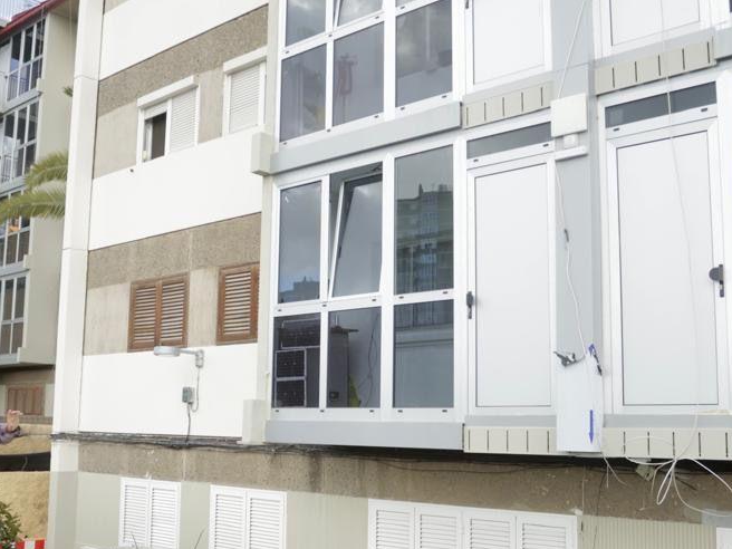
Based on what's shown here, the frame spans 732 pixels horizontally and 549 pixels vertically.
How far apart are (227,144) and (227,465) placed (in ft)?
12.9

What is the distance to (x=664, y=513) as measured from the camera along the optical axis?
22.3 feet

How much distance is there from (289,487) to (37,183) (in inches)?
541

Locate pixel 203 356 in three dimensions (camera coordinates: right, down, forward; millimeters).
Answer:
(-1992, 1006, 11231)

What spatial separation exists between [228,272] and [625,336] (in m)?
5.65

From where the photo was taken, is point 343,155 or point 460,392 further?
point 343,155

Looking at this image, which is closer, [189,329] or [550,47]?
[550,47]

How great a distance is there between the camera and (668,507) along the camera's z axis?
6.79m

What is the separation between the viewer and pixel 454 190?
800 cm

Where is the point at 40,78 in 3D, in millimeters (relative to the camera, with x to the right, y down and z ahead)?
(-9684, -5809, 27280)

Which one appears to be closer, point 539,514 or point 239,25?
point 539,514

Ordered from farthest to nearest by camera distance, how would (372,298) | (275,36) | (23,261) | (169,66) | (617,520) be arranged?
(23,261) > (169,66) > (275,36) > (372,298) > (617,520)

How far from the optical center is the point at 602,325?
6828 mm

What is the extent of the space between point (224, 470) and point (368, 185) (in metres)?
3.95

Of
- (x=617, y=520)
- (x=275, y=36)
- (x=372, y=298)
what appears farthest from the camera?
(x=275, y=36)

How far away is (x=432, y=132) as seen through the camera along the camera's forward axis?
821 cm

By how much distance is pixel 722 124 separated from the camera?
6.53m

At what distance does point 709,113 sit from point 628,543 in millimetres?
3194

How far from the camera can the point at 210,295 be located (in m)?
11.3

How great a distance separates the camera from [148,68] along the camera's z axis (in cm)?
1306

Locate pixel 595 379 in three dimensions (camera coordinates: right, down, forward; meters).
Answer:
(1.63, 0.76, 6.67)

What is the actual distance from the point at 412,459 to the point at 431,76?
11.5ft

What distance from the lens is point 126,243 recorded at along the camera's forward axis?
12839 millimetres
